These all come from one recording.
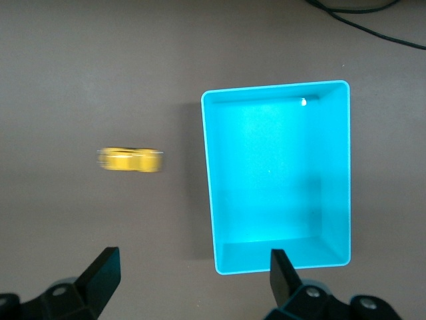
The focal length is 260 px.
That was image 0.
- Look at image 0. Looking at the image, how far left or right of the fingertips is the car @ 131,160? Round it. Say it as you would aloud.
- left: fifteen centimetres
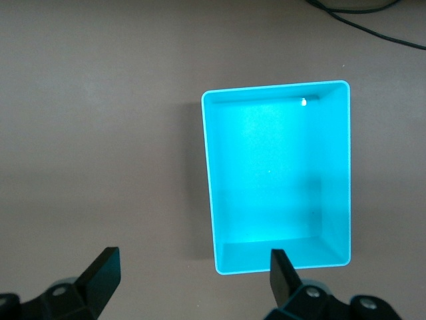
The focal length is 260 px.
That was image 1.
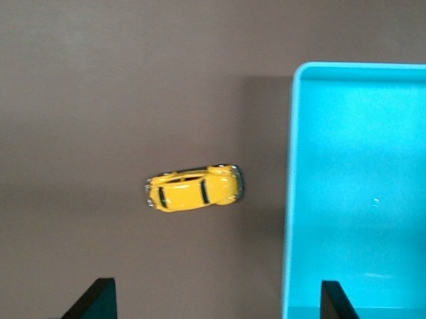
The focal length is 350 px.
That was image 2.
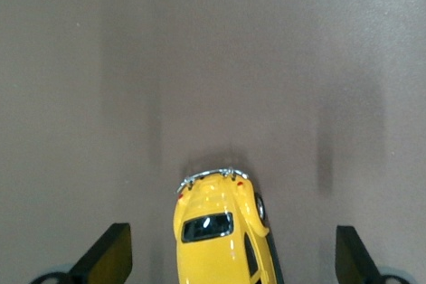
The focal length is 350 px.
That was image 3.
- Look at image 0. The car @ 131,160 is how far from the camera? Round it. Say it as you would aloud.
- fifty-one centimetres
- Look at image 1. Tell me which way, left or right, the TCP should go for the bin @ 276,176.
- right
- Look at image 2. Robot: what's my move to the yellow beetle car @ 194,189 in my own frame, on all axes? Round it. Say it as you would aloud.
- left: four centimetres, up: zero centimetres, forward: twenty-three centimetres
